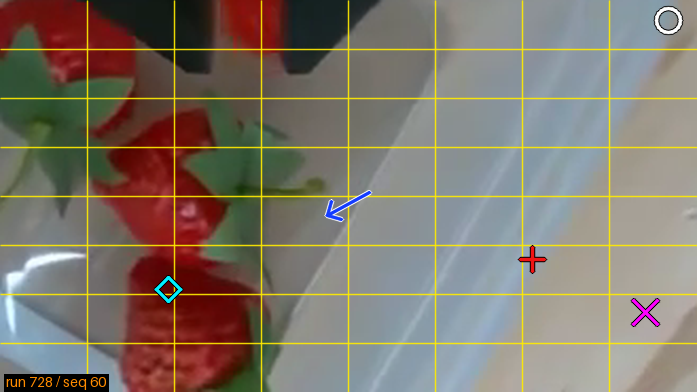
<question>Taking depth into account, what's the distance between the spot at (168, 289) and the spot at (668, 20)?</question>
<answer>About 13.5 cm.</answer>
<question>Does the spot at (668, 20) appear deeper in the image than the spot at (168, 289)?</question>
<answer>Yes.</answer>
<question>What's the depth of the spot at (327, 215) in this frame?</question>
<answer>About 16.2 cm.</answer>
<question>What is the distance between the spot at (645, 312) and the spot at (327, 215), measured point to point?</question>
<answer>About 8.3 cm.</answer>
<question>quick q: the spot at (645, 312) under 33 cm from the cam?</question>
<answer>Yes.</answer>
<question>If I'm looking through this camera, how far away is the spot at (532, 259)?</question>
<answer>About 17.1 cm.</answer>
